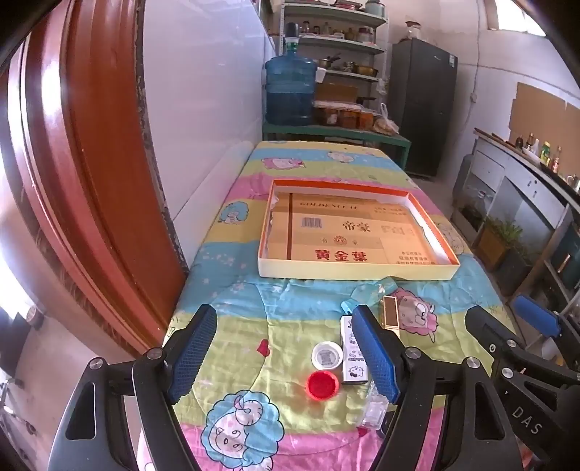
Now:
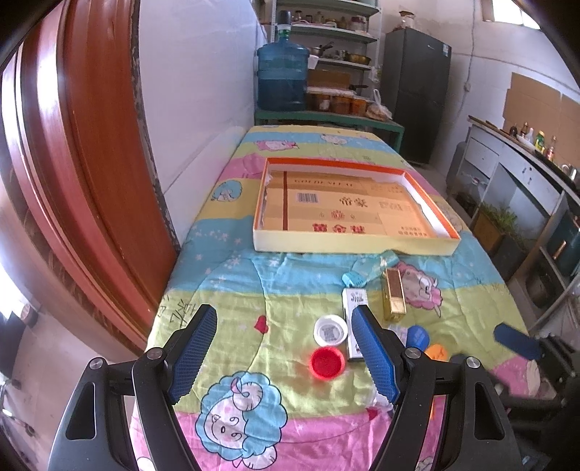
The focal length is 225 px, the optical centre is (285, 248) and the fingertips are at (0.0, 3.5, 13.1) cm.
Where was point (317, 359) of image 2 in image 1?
[313, 381]
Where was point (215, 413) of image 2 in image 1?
[219, 427]
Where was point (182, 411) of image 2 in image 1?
[189, 423]
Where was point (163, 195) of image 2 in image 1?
[172, 221]
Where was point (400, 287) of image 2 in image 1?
[395, 315]
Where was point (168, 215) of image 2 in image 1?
[177, 240]
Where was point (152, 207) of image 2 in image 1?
[161, 231]
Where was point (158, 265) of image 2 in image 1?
[168, 288]
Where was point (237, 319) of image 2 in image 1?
[241, 342]
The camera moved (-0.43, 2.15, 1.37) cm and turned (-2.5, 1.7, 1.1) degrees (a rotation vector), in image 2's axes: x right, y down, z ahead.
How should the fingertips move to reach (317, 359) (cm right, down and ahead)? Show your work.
Same point in image 1: (313, 381)
Lens distortion: too large to triangulate
Estimated depth ≈ 17.7 cm
Right of the camera ≈ 2.7 cm
Down from the camera ≈ 9.7 cm
Offset = (right, down, depth) − fingertips = (2.7, 9.7, 17.7) − (0.0, 3.5, 13.1) = (2.7, 6.2, 4.6) cm
Is that point where the fingertips would close? no
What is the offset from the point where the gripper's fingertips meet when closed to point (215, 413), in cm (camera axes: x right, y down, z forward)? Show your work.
Same point in image 1: (219, 427)
Lens distortion: too large to triangulate
Estimated depth ≈ 14.0 cm
Right of the camera ≈ -5.7 cm
Down from the camera ≈ 13.6 cm
Offset = (right, down, depth) − fingertips = (-5.7, 13.6, 14.0) − (0.0, 3.5, 13.1) = (-5.7, 10.1, 0.9) cm
Is that point where the fingertips would close? no
